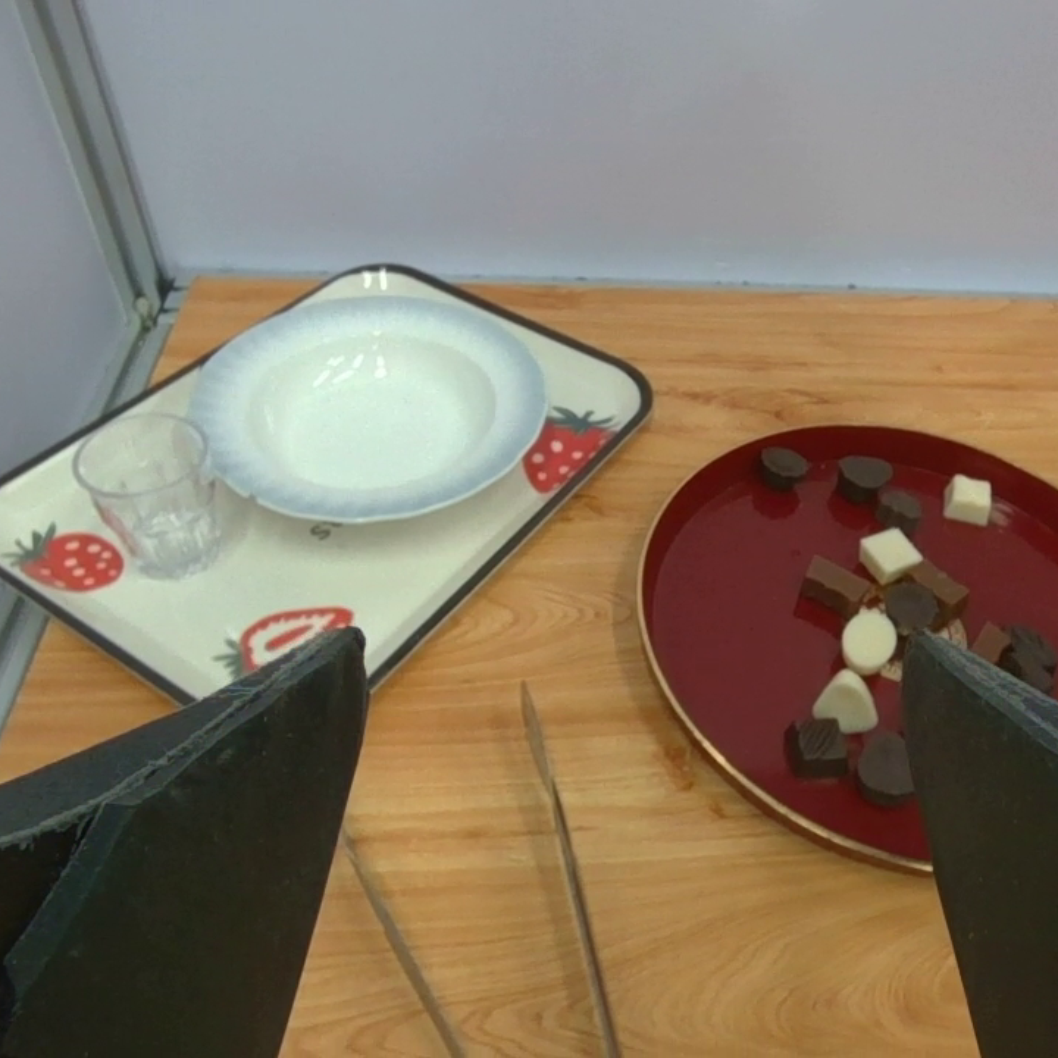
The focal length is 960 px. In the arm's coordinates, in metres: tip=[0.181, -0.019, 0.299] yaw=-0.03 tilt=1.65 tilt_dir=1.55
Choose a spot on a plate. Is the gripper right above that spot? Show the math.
Plate: at (744, 607)
Spot straight below the gripper: below the image
Offset right in the image ≈ 0.080 m
Offset up in the image ≈ 0.259 m
Image right, in the arm's axes = (cos(yaw), sin(yaw)) = (cos(-0.03), sin(-0.03)) = (1.000, -0.030)
Image up, in the arm's axes = (-sin(yaw), cos(yaw)) = (0.030, 1.000)
Move = offset right × image right + offset up × image up = 0.080 × (1.000, -0.030) + 0.259 × (0.030, 1.000) = (0.088, 0.257) m
Target = tip + move = (0.181, -0.019) + (0.088, 0.257) = (0.269, 0.238) m
Length of the move = √(0.088² + 0.257²) = 0.272 m
Lined up (within 0.02 m)? 0.272 ≥ 0.02, so no
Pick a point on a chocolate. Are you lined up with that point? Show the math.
Chocolate: at (898, 606)
Spot straight below the gripper: below the image
Offset right in the image ≈ 0.162 m
Offset up in the image ≈ 0.250 m
Image right, in the arm's axes = (cos(yaw), sin(yaw)) = (cos(-0.03), sin(-0.03)) = (1.000, -0.030)
Image up, in the arm's axes = (-sin(yaw), cos(yaw)) = (0.030, 1.000)
Move = offset right × image right + offset up × image up = 0.162 × (1.000, -0.030) + 0.250 × (0.030, 1.000) = (0.170, 0.245) m
Target = tip + move = (0.181, -0.019) + (0.170, 0.245) = (0.351, 0.226) m
Length of the move = √(0.170² + 0.245²) = 0.298 m
Lined up (within 0.02 m)? 0.298 ≥ 0.02, so no
